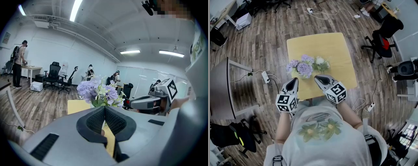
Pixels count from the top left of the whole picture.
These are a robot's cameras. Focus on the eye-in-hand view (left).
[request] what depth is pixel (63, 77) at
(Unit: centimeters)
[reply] ~161.6 cm.
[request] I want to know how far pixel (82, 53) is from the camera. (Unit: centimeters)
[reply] ~296.5 cm.
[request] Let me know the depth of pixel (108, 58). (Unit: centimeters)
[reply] ~458.5 cm.
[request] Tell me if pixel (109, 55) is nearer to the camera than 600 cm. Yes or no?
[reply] Yes.
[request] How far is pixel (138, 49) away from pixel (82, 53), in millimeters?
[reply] ~4336 mm.
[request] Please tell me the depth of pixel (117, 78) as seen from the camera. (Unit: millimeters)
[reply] ~2813 mm.
